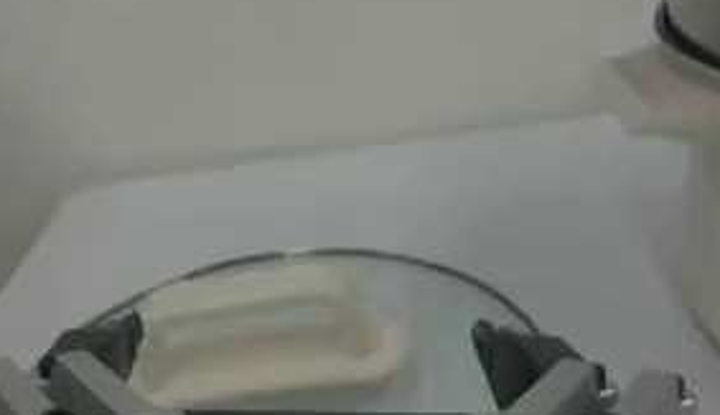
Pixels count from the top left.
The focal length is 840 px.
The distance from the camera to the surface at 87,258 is 598 millimeters.
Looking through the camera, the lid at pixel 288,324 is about 396 millimeters away.
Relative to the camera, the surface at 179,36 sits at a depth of 665 millimeters.
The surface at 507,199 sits 578 millimeters from the camera.
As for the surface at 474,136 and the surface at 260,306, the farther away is the surface at 474,136.
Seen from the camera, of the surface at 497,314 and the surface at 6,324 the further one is the surface at 6,324.
